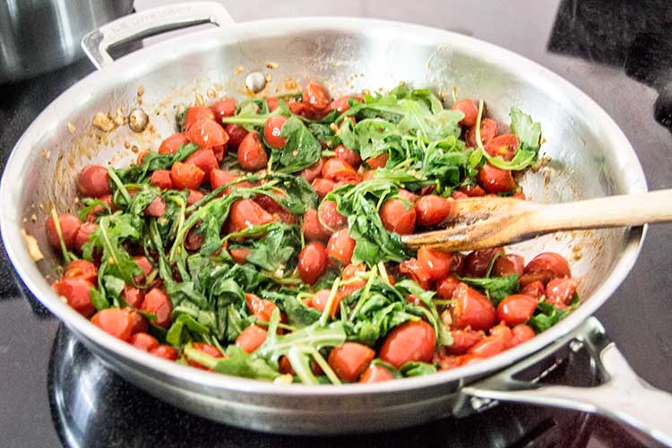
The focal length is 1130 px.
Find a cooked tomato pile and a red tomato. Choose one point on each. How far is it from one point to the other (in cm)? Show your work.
Cooked tomato pile: at (311, 240), depth ~ 57.1 cm
Red tomato: at (409, 344), depth ~ 47.7 cm
Gap in the image plane ~ 6.1 cm
Depth gap = 57.1 - 47.7 = 9.4 cm
Total distance = sqrt(gap in the image plane**2 + depth gap**2) = sqrt(6.1**2 + 9.4**2) = 11.2 cm
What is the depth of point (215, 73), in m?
0.63
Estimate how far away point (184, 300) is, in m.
0.52
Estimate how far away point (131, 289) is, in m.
0.52
